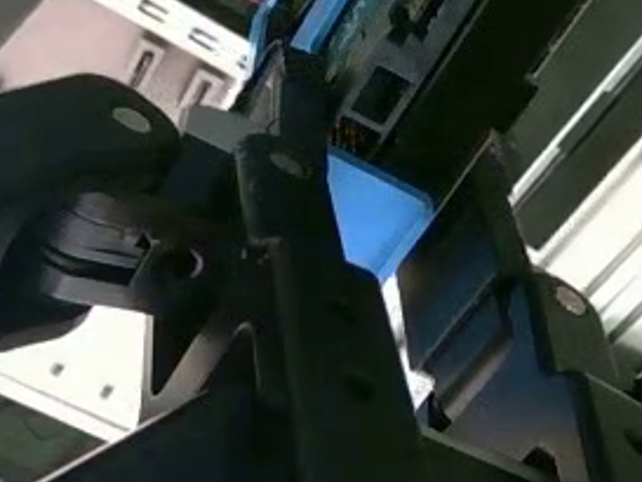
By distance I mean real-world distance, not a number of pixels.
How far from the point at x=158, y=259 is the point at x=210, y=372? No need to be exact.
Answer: roughly 2 cm
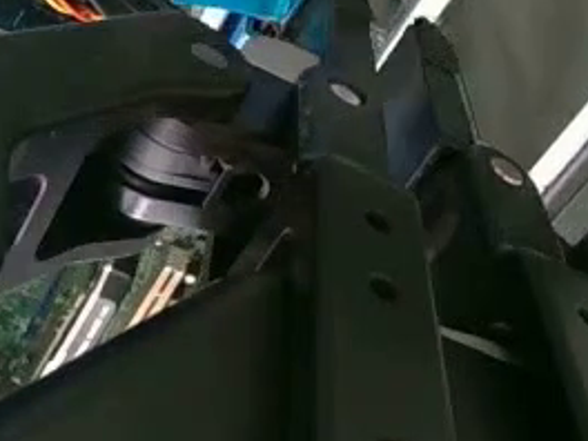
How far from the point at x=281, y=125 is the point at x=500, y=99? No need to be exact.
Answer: roughly 18 cm
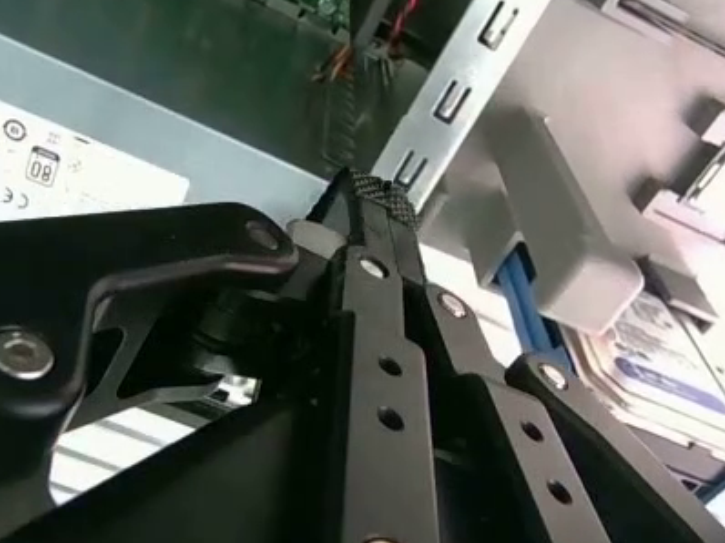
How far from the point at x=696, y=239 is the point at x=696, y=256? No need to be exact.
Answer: roughly 1 cm
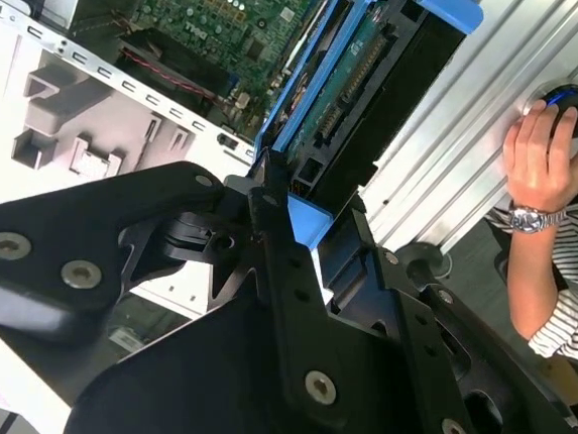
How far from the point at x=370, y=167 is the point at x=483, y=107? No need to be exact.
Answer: roughly 46 cm
